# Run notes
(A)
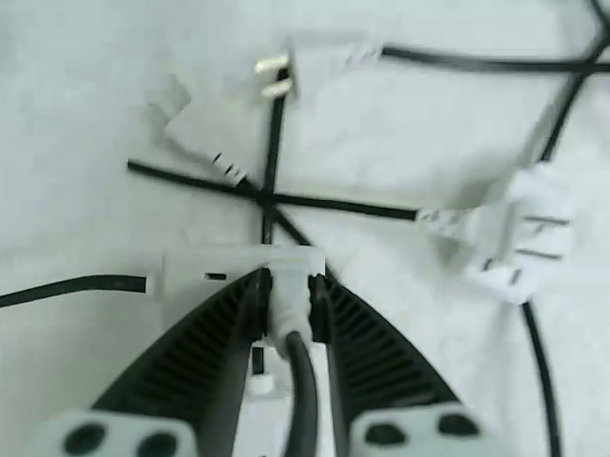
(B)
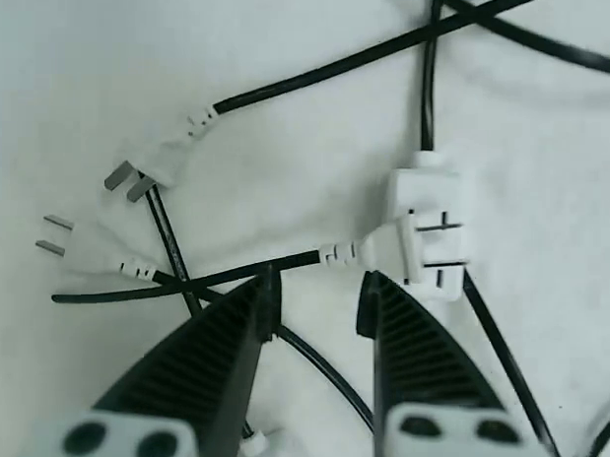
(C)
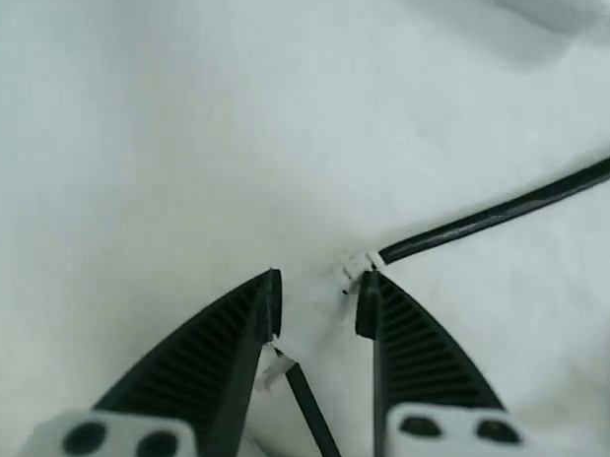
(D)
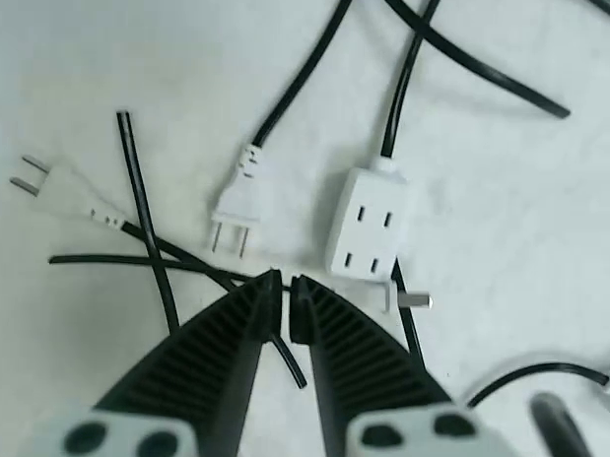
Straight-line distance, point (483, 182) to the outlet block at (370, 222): 58 millimetres.
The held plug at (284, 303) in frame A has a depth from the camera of 125 millimetres.
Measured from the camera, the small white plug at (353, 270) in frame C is 129 millimetres away.
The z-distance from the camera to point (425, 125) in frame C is 123 millimetres.
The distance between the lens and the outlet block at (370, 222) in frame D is 187 millimetres.
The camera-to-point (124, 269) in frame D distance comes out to 217 millimetres.
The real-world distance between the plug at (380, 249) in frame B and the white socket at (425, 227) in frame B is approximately 18 millimetres.
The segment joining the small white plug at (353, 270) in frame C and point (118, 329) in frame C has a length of 83 millimetres.
